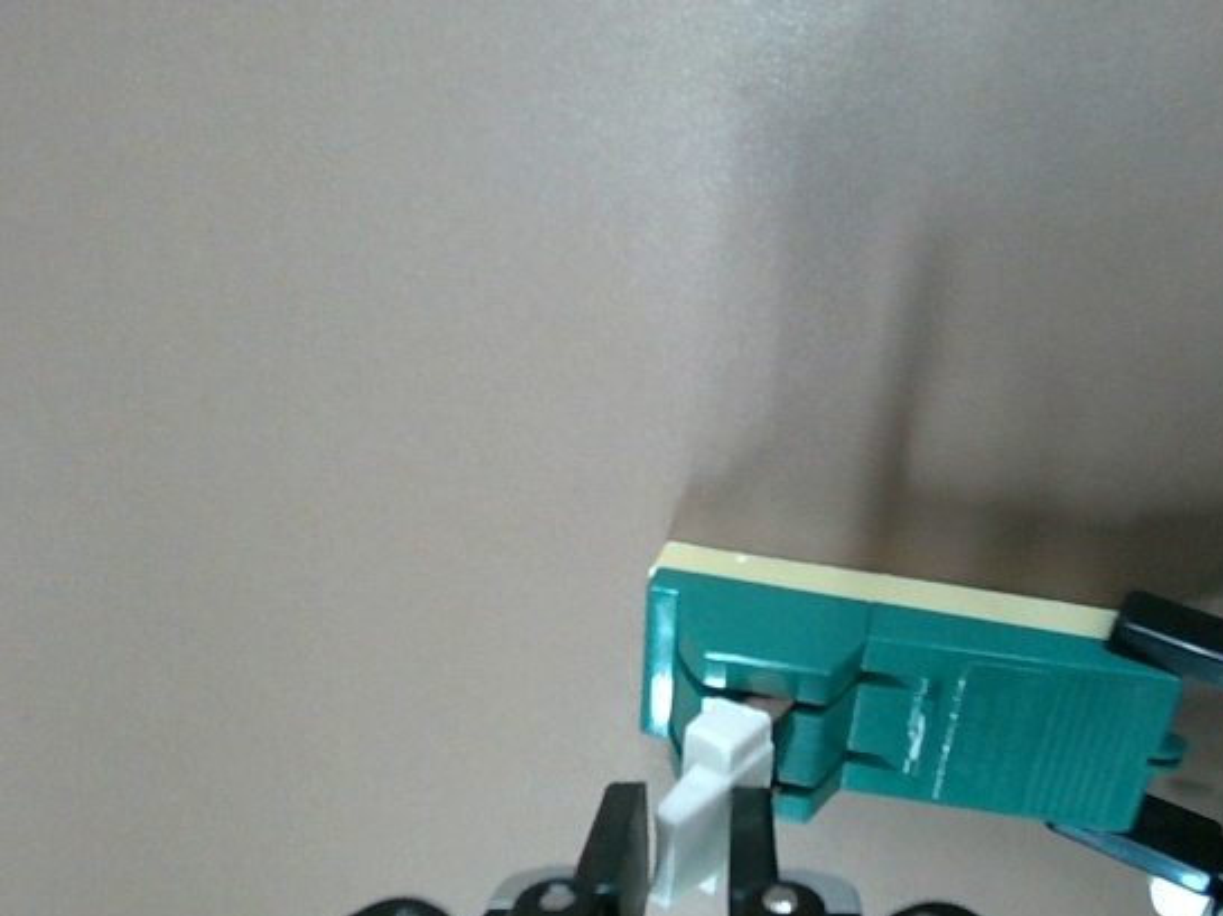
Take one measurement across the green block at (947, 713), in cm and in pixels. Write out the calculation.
Actual span ≈ 11.8 cm
Opposite edges: (646, 668), (1181, 749)
Span in the image = sqrt((1181 - 646)^2 + (749 - 668)^2) = 541 px
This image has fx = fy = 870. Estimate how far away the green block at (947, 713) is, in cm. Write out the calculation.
Distance from the camera = focal length * actual span / span in the image = 870 * 11.8 / 541 = 19.0 cm
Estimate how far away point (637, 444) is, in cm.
20.8
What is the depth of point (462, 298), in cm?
20.2
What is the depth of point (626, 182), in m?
0.186
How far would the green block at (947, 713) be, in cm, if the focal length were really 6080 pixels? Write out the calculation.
Distance from the camera = focal length * actual span / span in the image = 6080 * 11.8 / 541 = 132.6 cm
